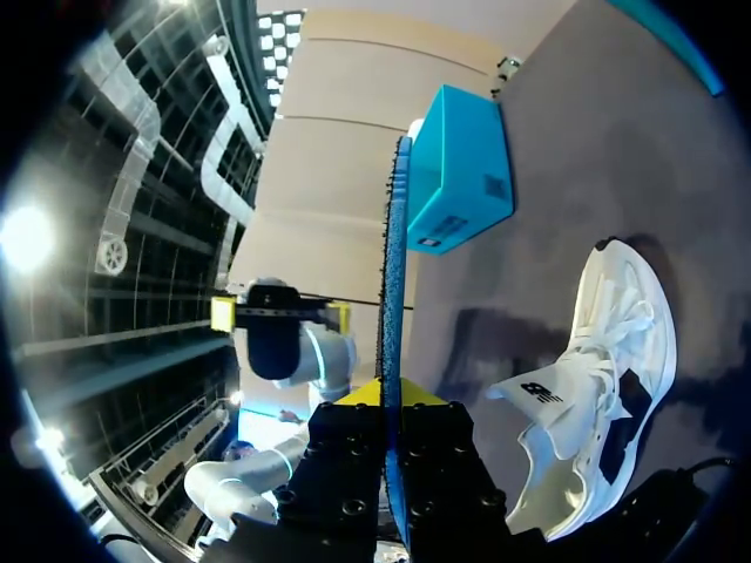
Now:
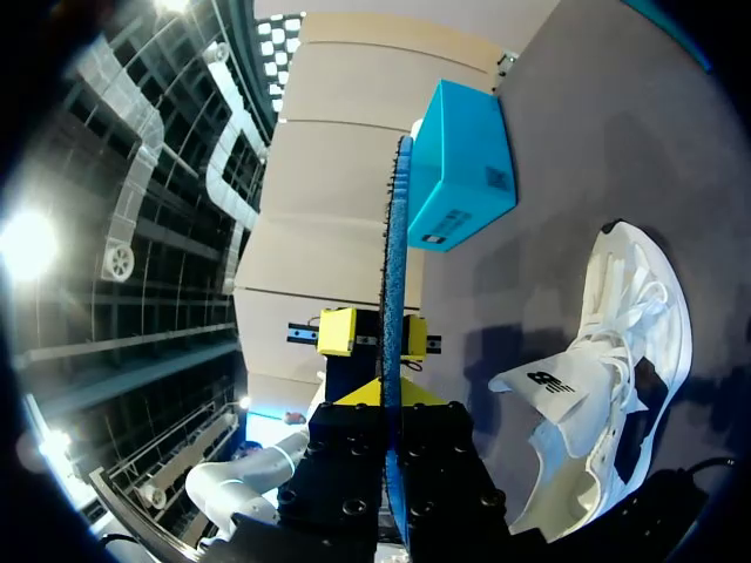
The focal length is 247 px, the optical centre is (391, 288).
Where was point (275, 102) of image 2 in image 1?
[272, 97]
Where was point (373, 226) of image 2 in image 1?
[372, 226]
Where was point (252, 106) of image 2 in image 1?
[250, 100]
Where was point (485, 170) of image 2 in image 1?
[483, 178]
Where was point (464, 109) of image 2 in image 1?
[465, 116]
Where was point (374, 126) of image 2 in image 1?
[372, 124]
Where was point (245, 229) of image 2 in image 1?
[239, 223]
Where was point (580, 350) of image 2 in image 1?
[569, 361]
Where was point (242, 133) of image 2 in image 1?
[238, 127]
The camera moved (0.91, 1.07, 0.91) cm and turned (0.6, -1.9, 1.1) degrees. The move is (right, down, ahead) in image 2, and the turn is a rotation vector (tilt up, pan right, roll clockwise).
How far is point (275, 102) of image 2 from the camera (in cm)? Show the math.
In image 1: (272, 97)
Lens distortion: too large to triangulate
Depth by eye: about 426.0 cm
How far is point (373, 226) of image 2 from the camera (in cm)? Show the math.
In image 1: (372, 226)
Lens distortion: small
Corrected for the turn = (372, 226) rotated by (-0.6, 1.9, -1.1) degrees = (379, 229)
Parallax in x = 379 - 373 = 6 px, too small to triangulate
Depth by eye: about 181.5 cm
